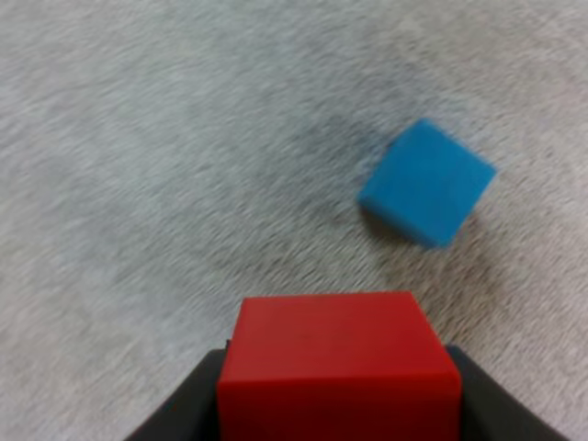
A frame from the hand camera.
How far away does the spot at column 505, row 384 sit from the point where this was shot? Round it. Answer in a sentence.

The spot at column 505, row 384 lies at roughly 27 centimeters from the camera.

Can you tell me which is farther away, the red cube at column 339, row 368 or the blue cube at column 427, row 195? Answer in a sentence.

As for the red cube at column 339, row 368 and the blue cube at column 427, row 195, the farther away is the blue cube.

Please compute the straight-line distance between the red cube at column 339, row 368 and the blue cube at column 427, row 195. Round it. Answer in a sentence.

Measured point to point, the red cube at column 339, row 368 and the blue cube at column 427, row 195 are 15 centimeters apart.

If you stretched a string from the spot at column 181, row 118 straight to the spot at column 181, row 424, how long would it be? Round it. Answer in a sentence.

The segment joining the spot at column 181, row 118 and the spot at column 181, row 424 has a length of 20 centimeters.

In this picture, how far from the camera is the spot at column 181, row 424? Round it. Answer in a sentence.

The photo places the spot at column 181, row 424 at a depth of 8 centimeters.

